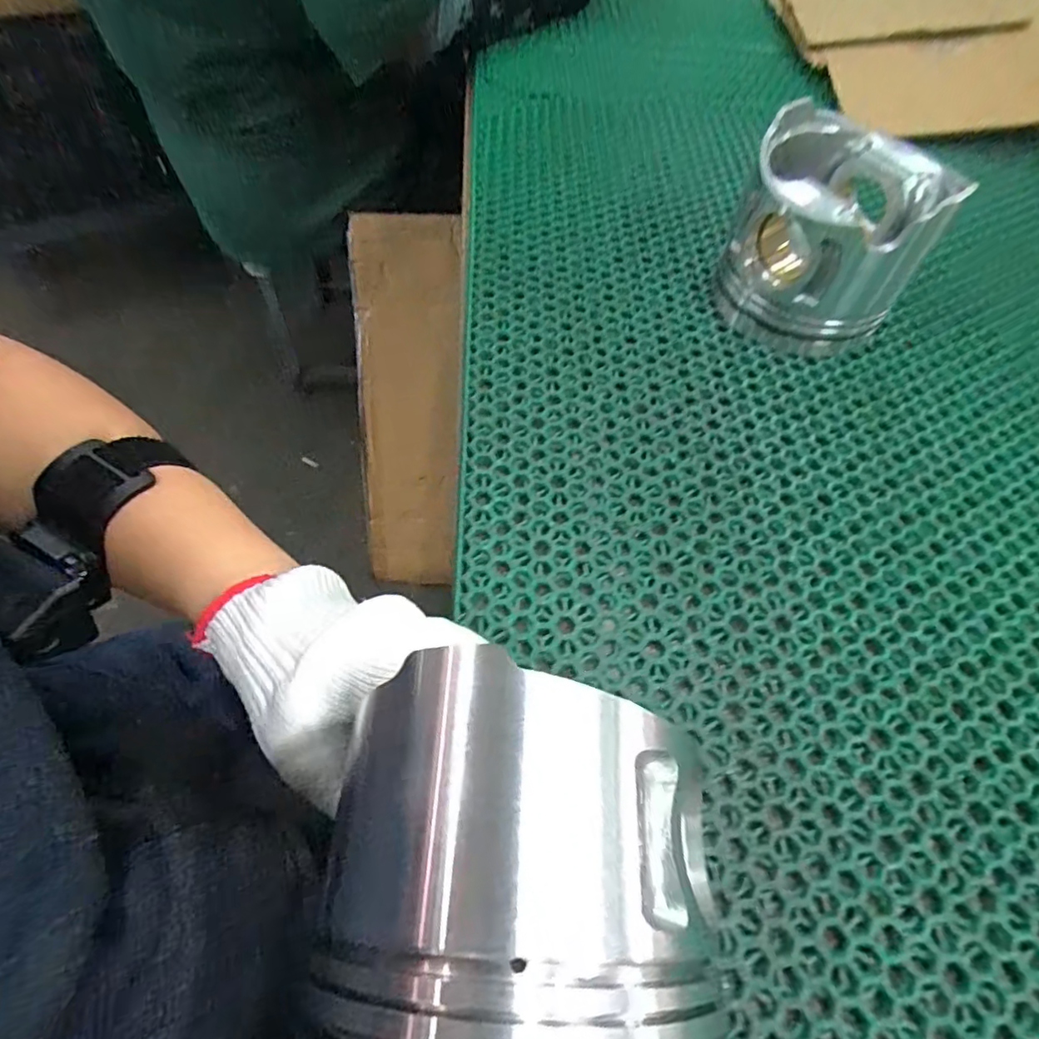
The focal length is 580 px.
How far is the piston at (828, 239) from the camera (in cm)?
35.4
